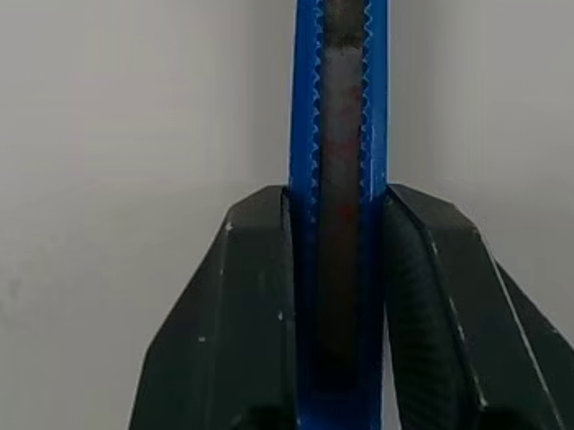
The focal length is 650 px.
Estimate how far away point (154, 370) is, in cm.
6.3
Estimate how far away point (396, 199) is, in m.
0.09
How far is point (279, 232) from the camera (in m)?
0.08
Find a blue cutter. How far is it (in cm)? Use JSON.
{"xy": [340, 84], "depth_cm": 9.6}
